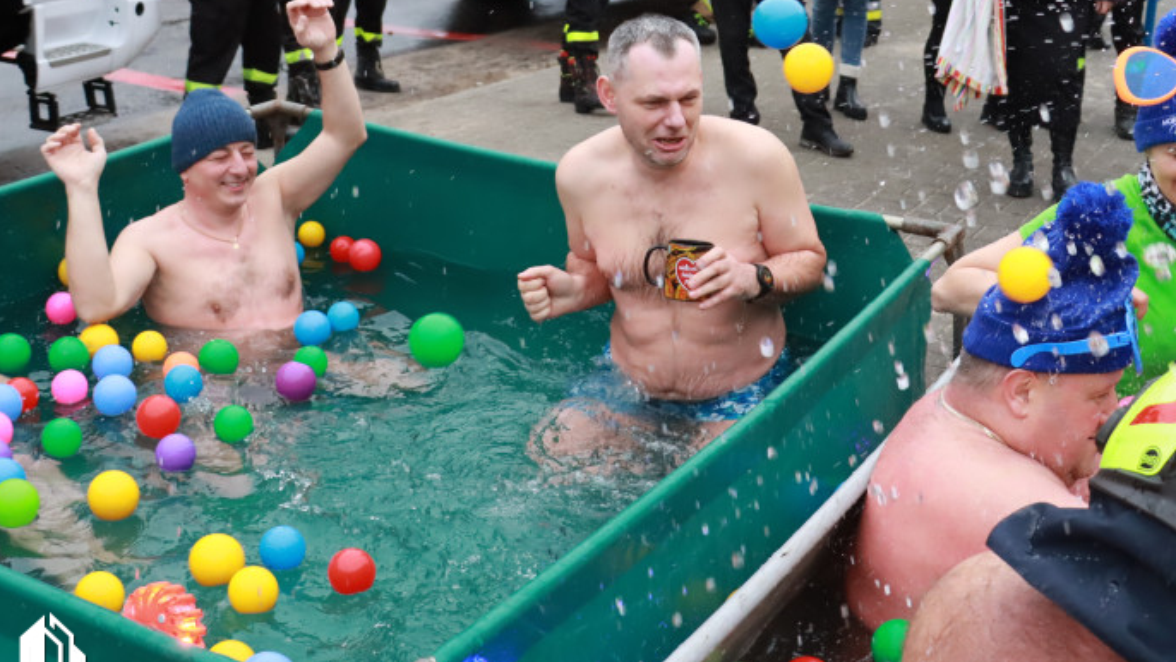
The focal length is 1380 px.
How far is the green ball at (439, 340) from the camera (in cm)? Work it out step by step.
Edge pixels: (408, 339), (464, 339)
True size ≈ 20.1 cm
Apparent size = 464 − 408 = 56 px
Depth = focal length × true size ÷ apparent size = 1380 × 20.1 ÷ 56 = 495.3 cm
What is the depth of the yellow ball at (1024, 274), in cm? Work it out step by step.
Edge pixels: (1024, 245), (1024, 303)
True size ≈ 10.9 cm
Apparent size = 303 − 245 = 58 px
Depth = focal length × true size ÷ apparent size = 1380 × 10.9 ÷ 58 = 259.3 cm
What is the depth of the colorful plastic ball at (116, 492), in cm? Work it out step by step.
Edge pixels: (87, 495), (140, 495)
True size ≈ 14.9 cm
Apparent size = 140 − 87 = 53 px
Depth = focal length × true size ÷ apparent size = 1380 × 14.9 ÷ 53 = 388.0 cm
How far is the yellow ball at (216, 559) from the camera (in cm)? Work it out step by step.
Edge pixels: (187, 560), (245, 560)
True size ≈ 14.7 cm
Apparent size = 245 − 187 = 58 px
Depth = focal length × true size ÷ apparent size = 1380 × 14.7 ÷ 58 = 349.8 cm
